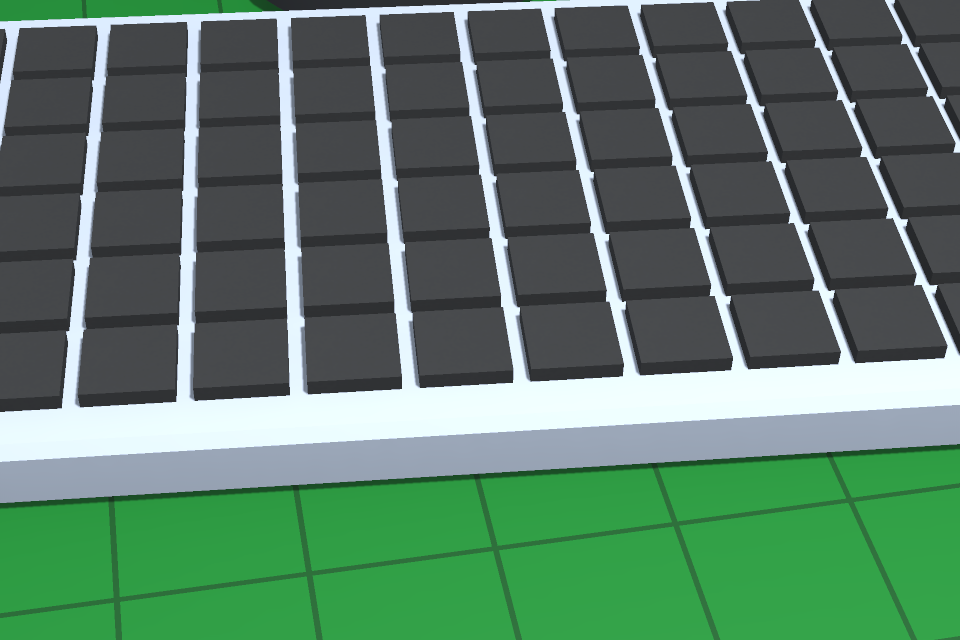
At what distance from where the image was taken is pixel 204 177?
338mm

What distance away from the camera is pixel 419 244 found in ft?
1.06

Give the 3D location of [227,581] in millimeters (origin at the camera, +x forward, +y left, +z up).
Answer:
(287, 41, -42)

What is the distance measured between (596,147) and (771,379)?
0.220 feet

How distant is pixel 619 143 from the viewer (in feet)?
1.14

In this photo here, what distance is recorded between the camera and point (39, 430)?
0.958 ft

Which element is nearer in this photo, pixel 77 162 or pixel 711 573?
pixel 711 573

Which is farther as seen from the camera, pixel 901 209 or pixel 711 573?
pixel 901 209

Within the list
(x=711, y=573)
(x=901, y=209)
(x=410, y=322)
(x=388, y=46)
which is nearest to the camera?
(x=711, y=573)

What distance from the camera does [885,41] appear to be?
37.9 centimetres

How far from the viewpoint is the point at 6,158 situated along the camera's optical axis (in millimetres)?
341

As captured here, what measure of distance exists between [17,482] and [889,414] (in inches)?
5.82

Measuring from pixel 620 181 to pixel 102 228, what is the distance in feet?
0.32

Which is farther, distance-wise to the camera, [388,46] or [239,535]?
[388,46]

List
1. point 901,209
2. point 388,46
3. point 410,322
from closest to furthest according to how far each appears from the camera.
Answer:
point 410,322, point 901,209, point 388,46

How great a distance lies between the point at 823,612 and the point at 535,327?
6.9cm

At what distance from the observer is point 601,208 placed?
1.102 feet

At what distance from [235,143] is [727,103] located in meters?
0.10

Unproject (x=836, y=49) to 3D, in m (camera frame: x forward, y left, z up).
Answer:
(0.374, -0.075, 0.057)

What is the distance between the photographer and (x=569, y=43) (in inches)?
14.72

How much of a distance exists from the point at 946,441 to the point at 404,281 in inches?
3.95

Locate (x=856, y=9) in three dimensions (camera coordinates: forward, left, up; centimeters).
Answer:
(38.6, -8.2, 6.8)

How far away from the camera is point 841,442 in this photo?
0.31 meters
